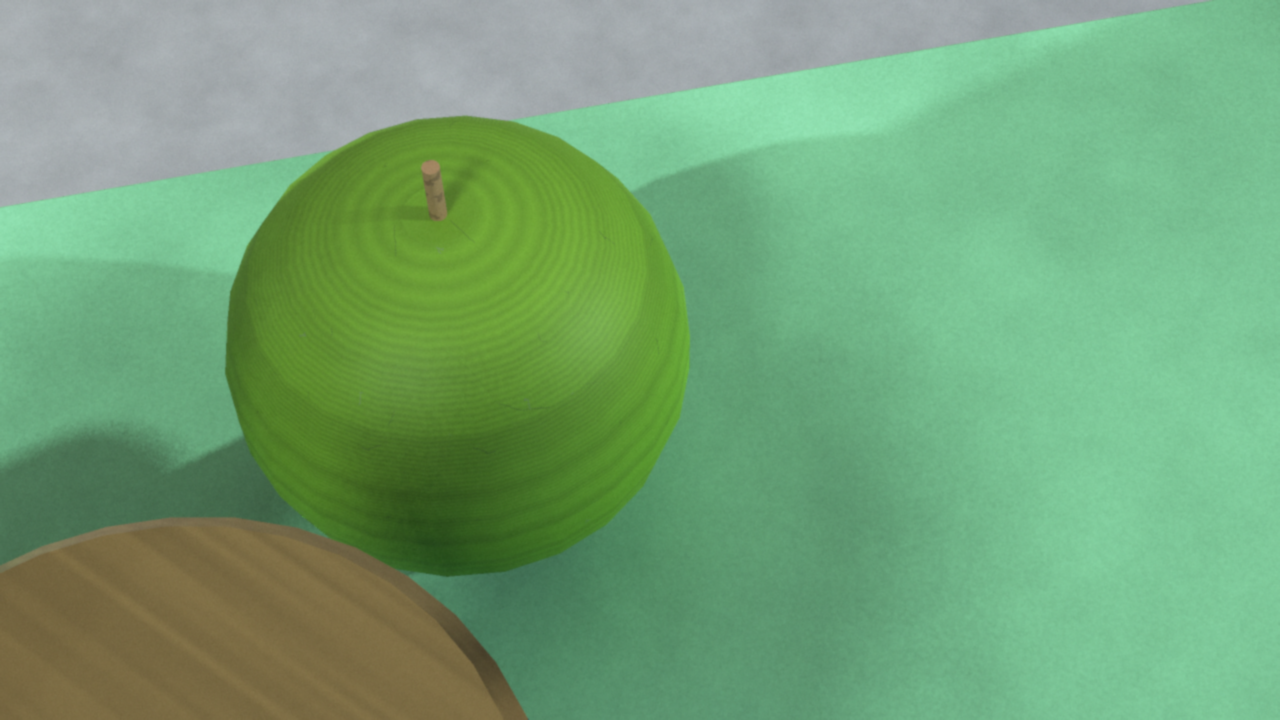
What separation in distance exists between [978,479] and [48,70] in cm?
137.2

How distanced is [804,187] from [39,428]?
0.466 feet

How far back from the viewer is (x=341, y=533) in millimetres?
271

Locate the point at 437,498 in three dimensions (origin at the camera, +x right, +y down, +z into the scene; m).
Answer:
(-0.028, 0.019, 0.258)

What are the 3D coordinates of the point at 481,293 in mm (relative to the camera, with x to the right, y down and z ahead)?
(-22, -9, 254)

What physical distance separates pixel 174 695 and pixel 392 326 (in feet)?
0.351

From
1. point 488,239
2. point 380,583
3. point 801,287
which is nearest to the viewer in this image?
point 380,583

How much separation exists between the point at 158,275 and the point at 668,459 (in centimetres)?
9.9

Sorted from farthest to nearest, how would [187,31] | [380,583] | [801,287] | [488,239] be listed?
[187,31] → [801,287] → [488,239] → [380,583]

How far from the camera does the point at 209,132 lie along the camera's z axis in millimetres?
1501

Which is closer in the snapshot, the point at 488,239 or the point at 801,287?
the point at 488,239

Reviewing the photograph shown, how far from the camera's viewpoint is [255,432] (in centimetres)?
27.0

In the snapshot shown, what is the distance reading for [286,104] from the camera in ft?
4.977

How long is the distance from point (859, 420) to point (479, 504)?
0.271 feet

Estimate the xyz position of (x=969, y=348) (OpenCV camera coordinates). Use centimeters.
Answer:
(5.7, -0.2, 32.4)

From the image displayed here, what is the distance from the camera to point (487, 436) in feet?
0.835

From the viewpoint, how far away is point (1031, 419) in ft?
1.036

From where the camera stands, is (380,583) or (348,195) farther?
(348,195)

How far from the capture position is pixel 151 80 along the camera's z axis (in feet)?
5.032

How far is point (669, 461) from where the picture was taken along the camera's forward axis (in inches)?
12.29

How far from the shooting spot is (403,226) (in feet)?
0.848

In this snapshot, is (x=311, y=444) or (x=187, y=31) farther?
(x=187, y=31)

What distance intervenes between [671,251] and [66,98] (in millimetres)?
1293
